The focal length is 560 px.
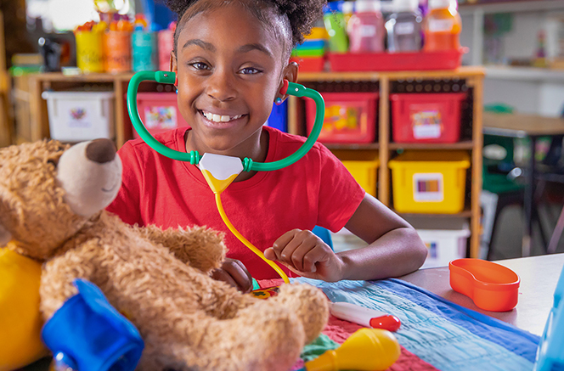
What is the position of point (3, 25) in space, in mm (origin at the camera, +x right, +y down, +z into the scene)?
(-2880, -1654, 5802)

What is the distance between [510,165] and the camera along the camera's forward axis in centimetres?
284

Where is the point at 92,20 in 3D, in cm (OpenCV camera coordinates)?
(-82, -71, 241)

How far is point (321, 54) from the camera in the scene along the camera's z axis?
2236 mm

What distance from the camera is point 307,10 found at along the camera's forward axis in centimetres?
93

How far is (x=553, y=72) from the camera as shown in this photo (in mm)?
3865

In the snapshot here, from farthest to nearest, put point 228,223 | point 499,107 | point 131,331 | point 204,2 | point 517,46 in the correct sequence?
point 517,46
point 499,107
point 204,2
point 228,223
point 131,331

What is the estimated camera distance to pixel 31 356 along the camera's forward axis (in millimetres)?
510

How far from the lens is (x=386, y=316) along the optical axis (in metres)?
0.64

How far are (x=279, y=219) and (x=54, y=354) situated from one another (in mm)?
537

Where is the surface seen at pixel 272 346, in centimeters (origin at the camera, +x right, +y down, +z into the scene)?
(-1, 12, 43)

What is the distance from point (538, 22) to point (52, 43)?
3602 mm

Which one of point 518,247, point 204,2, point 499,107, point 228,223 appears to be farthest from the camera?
point 499,107

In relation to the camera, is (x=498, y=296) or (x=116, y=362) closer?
(x=116, y=362)

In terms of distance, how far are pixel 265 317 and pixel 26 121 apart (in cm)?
485

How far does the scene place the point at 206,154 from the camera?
2.35ft

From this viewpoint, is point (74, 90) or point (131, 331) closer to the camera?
point (131, 331)

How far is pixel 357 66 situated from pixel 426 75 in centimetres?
27

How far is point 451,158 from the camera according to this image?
220 cm

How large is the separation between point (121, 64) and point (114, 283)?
203 cm

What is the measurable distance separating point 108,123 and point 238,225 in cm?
150

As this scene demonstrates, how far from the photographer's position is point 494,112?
3357 millimetres

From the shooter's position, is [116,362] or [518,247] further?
[518,247]
